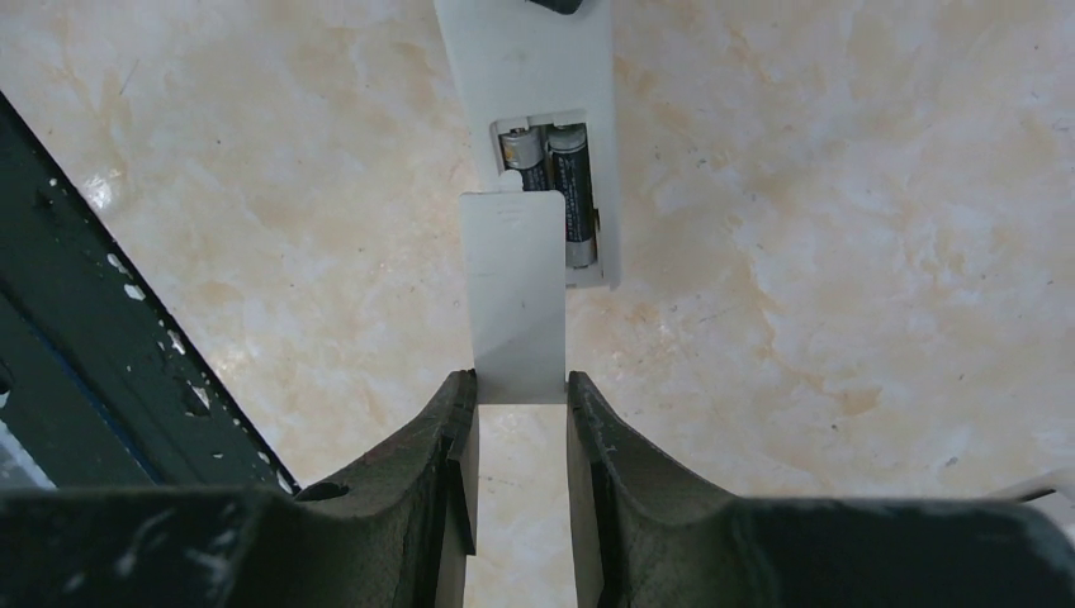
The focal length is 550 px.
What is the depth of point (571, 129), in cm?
12.9
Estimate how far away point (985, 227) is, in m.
0.239
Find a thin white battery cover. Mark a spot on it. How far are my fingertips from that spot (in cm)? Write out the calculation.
Where the fingertips would meet: at (523, 383), depth ≈ 14.9 cm
Thin white battery cover: at (514, 298), depth ≈ 13.4 cm
Forward = object depth - fingertip depth = 13.4 - 14.9 = -1.5 cm
Right of the fingertips ≈ -0.2 cm
Down from the fingertips ≈ -2.3 cm
Straight-line distance = √(forward² + right² + down²) = √((-1.5)² + (-0.2)² + (-2.3)²) = 2.8 cm
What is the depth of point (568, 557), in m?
0.298
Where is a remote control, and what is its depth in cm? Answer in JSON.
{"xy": [539, 63], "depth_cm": 11.6}
